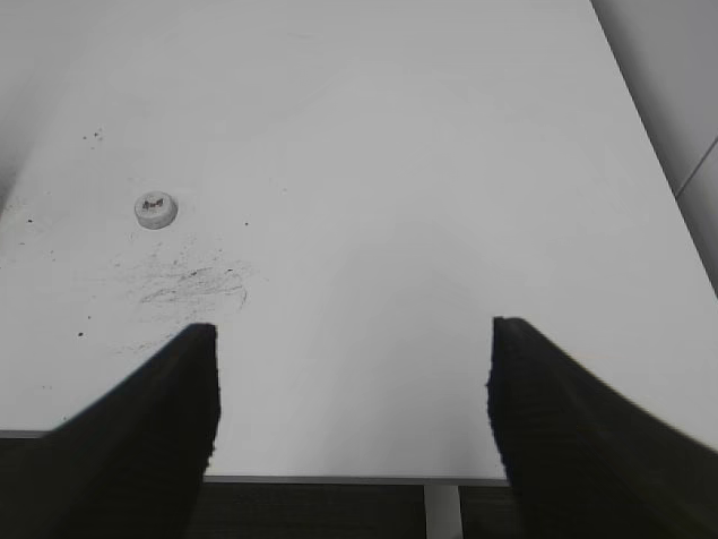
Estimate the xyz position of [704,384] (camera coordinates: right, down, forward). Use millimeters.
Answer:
(227, 75, 369)

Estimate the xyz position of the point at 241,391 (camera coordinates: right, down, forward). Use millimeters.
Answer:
(-76, 78, 362)

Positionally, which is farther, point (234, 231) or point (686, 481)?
point (234, 231)

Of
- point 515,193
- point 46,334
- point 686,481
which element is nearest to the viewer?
point 686,481

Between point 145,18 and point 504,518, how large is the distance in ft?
3.159

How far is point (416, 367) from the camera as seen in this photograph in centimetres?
37.2

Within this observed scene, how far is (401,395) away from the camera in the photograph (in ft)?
1.186

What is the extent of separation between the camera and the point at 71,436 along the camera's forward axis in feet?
0.255

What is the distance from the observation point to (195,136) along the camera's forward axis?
19.18 inches

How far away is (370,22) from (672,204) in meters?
0.345

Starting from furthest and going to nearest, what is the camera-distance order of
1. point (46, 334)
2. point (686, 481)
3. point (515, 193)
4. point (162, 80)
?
point (162, 80), point (515, 193), point (46, 334), point (686, 481)

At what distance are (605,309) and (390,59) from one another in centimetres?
31.6

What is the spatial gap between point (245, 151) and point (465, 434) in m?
0.292

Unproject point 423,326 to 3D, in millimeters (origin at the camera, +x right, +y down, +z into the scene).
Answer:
(45, 40, 388)

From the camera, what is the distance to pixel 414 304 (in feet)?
1.302

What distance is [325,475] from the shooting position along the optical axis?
33.5 cm

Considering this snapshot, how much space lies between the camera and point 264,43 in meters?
0.560

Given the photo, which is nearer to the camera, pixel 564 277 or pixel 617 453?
pixel 617 453

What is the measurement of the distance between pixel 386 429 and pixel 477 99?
1.057 feet

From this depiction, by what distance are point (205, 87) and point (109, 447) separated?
0.502 metres

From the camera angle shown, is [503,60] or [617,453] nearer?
[617,453]

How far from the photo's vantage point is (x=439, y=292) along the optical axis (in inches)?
15.83

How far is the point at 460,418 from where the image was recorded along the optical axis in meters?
0.354
